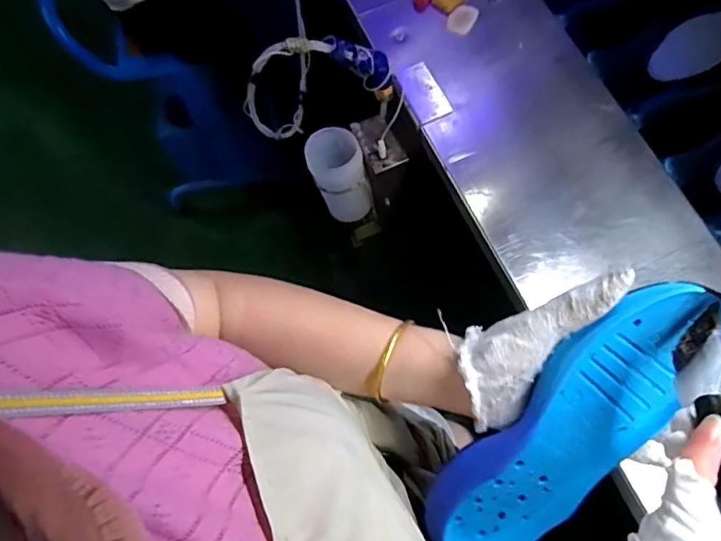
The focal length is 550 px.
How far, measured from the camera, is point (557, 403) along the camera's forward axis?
331mm

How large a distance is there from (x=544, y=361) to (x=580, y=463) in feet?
0.27

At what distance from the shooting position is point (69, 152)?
1.41m

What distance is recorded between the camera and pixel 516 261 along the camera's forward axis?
2.012 feet

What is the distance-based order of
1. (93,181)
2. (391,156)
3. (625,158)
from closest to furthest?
1. (625,158)
2. (391,156)
3. (93,181)

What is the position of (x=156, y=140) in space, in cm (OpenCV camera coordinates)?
(-44.5, -28.5, 134.2)

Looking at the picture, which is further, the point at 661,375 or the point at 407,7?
the point at 407,7

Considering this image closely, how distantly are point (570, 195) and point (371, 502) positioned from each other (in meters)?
0.48

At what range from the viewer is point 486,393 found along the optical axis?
1.112ft

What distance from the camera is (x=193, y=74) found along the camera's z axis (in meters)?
1.14

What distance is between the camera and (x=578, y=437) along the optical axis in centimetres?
34.4

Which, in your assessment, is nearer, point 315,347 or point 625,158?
point 315,347

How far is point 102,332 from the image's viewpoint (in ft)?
0.83

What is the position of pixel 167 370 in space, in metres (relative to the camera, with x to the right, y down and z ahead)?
(-0.093, 0.050, 0.284)

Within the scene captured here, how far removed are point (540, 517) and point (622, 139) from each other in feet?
1.63

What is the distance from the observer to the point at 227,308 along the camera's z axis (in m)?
0.39

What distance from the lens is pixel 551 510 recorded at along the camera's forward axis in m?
0.35

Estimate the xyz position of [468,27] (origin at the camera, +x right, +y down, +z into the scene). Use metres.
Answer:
(0.151, -0.329, 0.768)

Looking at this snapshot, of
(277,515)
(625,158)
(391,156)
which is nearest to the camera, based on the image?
(277,515)

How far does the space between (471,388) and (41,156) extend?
1390 mm

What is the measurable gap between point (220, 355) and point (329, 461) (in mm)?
80

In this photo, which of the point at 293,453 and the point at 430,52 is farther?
the point at 430,52

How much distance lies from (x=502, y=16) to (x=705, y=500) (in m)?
0.71
